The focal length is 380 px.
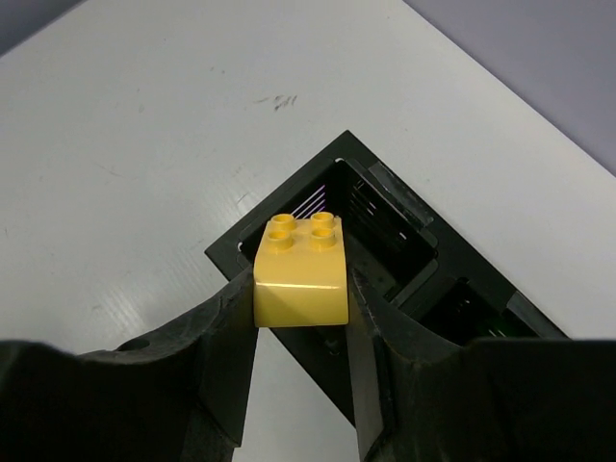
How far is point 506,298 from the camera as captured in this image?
190 mm

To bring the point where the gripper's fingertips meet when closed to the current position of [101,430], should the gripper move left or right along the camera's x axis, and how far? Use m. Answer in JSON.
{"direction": "left", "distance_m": 0.021}

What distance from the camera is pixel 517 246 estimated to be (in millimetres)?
328

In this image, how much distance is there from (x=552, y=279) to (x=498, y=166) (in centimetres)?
11.0

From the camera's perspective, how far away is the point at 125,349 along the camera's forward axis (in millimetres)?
70

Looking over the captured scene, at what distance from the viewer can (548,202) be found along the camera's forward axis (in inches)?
13.29

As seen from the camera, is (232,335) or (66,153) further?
(66,153)

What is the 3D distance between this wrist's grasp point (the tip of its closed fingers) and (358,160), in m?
0.090

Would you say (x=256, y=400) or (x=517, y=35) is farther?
(x=517, y=35)

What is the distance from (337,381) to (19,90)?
436 mm

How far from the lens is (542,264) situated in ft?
1.060

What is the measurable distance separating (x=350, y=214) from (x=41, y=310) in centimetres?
28.2

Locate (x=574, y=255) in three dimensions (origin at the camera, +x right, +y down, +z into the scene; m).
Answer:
(0.224, 0.023, 0.324)

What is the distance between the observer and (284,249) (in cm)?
14.4

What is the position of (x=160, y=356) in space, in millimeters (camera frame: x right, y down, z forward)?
(-26, 22, 63)

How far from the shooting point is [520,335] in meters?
0.189

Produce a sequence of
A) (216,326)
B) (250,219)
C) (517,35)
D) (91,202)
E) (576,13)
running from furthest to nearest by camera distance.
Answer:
(91,202) → (517,35) → (576,13) → (250,219) → (216,326)

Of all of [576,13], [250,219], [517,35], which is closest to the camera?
[250,219]

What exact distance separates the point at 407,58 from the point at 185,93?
0.748ft

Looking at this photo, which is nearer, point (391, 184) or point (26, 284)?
point (391, 184)

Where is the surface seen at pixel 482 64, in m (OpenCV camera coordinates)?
(0.169, -0.166, 0.378)

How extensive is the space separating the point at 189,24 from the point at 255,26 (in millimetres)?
72

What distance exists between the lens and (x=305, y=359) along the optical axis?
186 millimetres

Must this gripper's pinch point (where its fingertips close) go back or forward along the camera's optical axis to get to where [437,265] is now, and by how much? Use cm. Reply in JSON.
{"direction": "forward", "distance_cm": 4.6}

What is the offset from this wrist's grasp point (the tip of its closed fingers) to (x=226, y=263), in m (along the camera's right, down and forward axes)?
(-0.042, 0.000, 0.050)

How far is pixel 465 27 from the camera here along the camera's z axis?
0.365m

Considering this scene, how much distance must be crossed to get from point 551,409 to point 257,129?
14.22 inches
